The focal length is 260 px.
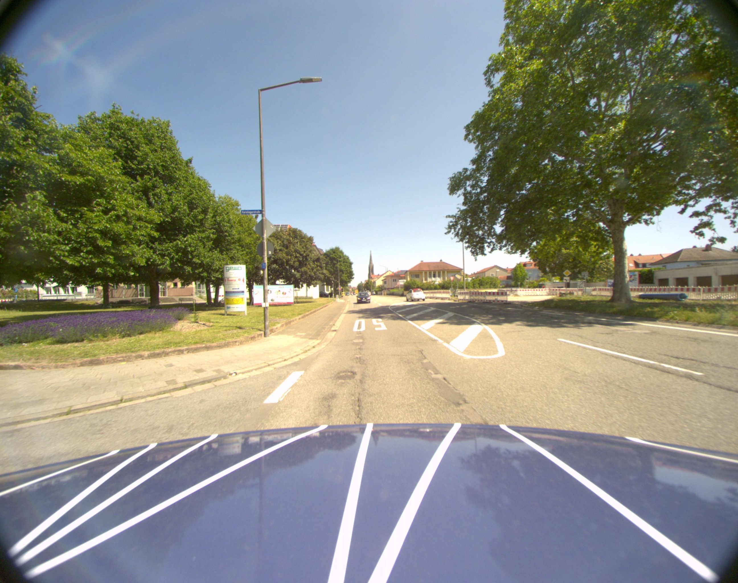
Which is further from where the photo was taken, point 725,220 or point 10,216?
point 725,220

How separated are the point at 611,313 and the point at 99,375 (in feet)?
57.3

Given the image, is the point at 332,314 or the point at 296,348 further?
the point at 332,314

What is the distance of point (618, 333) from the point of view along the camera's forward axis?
26.5 feet

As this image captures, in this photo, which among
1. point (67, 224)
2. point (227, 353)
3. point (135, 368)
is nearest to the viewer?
point (135, 368)

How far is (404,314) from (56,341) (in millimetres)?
14568

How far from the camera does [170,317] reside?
36.5 ft

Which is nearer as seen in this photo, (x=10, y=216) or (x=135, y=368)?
(x=135, y=368)

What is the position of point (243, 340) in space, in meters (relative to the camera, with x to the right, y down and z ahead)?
(-3.94, 1.40, 8.01)

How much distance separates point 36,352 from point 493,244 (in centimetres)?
2283

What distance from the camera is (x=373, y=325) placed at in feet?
43.2

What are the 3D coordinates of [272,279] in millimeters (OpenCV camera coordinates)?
(-13248, -2047, 34887)

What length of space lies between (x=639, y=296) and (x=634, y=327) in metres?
14.6

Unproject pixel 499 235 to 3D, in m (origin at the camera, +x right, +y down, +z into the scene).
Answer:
(8.59, -3.92, 17.21)

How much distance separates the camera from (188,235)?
52.1ft

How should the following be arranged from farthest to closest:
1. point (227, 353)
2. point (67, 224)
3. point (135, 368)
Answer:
point (67, 224)
point (227, 353)
point (135, 368)

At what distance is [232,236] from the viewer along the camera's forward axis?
22.1 meters

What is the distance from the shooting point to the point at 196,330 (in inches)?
385

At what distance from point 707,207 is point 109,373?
25.0 metres

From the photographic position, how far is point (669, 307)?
1225 cm

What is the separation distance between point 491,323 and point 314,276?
22.6 m

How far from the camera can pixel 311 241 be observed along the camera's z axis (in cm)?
3541

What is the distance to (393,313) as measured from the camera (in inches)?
715
